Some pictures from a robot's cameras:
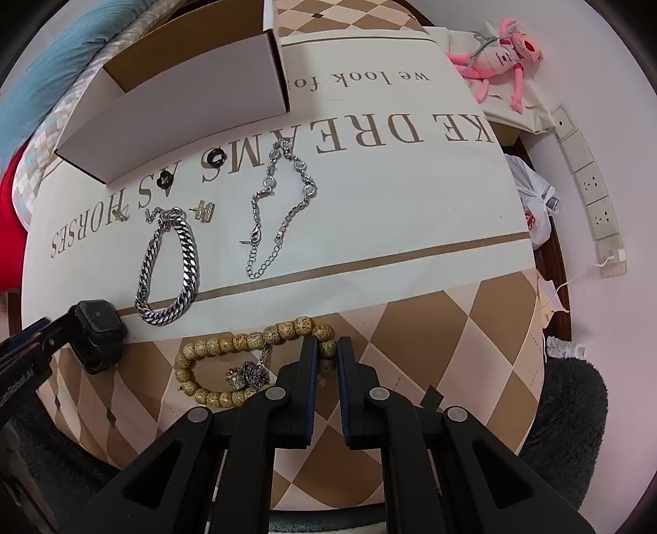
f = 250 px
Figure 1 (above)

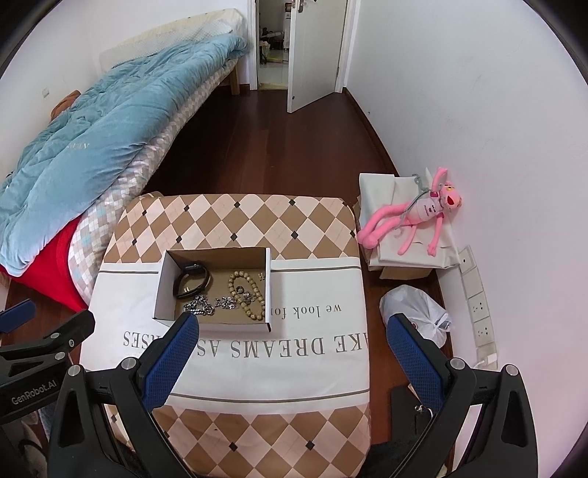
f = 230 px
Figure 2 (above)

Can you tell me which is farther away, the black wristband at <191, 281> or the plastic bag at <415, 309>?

plastic bag

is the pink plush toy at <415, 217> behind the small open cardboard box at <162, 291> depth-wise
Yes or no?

Yes.

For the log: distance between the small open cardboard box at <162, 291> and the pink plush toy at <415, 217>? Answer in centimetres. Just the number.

84.1

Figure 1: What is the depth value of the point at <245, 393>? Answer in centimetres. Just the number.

12.7

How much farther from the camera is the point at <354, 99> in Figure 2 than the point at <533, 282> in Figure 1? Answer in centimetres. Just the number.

156.8

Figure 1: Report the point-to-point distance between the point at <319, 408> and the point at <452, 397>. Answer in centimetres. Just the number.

7.8

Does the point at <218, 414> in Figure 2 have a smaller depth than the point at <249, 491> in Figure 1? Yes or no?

No.

